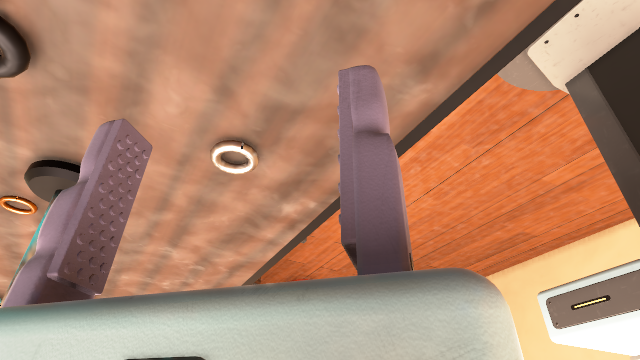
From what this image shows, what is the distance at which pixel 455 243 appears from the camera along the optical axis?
2.424 metres

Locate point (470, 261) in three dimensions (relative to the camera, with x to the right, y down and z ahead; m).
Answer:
(1.050, 0.569, 2.655)

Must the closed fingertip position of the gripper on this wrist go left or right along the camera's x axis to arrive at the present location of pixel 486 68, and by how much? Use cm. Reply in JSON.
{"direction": "right", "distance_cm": 11.4}

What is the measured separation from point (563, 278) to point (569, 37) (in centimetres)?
199.1

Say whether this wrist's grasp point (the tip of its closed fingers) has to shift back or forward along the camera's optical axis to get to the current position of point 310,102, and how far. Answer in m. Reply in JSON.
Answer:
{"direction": "forward", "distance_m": 0.175}

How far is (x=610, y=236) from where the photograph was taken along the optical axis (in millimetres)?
2212

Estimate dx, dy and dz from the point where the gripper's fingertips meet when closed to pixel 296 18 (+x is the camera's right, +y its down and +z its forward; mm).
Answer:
(-21, -72, 118)

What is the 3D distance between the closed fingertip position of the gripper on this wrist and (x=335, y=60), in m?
0.153

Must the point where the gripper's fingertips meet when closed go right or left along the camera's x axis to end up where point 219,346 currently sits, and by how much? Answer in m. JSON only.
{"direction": "left", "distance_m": 0.022}

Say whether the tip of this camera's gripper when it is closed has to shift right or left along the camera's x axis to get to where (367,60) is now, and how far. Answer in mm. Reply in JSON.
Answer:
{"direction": "right", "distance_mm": 26}

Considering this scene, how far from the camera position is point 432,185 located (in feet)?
6.199

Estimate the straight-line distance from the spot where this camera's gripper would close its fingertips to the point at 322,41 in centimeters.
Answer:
14.6

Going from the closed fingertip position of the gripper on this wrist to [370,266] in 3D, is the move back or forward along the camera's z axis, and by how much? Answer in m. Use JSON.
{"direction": "back", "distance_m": 0.043}

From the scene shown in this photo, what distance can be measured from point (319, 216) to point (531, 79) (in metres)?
0.864

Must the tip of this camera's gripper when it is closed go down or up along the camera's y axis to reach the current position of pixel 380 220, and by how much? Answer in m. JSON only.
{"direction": "down", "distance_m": 0.035}

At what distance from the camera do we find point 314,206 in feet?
1.371

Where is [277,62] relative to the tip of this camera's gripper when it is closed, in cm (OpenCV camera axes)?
(-3.6, -5.3, 14.5)

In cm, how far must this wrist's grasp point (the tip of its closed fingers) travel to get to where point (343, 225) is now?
5.1

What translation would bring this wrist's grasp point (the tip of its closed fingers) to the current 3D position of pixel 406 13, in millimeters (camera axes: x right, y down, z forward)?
(46, -74, 115)

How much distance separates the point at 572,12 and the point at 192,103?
920 millimetres
